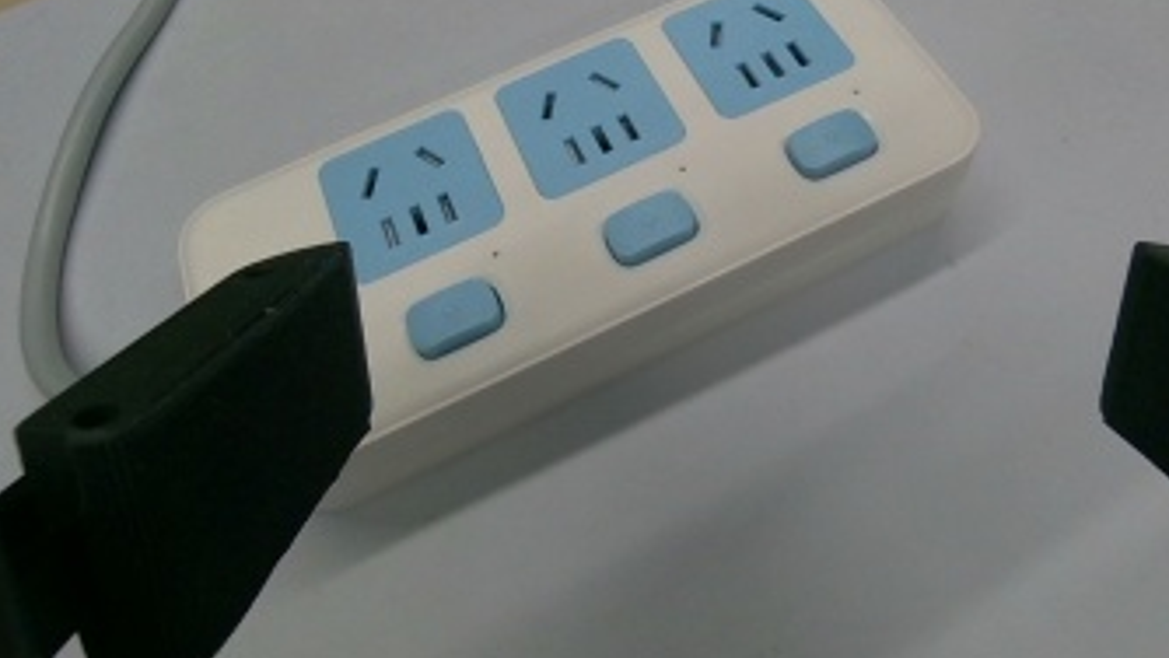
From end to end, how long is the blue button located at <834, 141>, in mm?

18 mm.

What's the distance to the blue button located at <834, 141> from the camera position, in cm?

15.6 cm from the camera.

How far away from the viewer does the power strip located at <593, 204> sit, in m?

Around 0.156 m.

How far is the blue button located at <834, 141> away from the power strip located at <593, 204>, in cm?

Around 5.1 cm.

